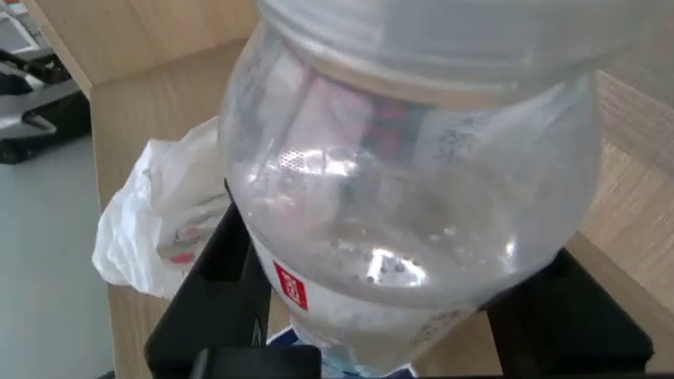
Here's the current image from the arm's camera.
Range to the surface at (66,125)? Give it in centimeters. Maybe 152.4cm.
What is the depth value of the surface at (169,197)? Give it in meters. Roughly 0.426m from the viewpoint.
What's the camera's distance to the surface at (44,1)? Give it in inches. Around 21.4in.
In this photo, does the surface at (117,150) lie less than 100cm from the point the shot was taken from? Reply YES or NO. YES.
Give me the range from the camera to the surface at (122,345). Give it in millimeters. 344mm.
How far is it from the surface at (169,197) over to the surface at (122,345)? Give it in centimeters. ~16.1cm
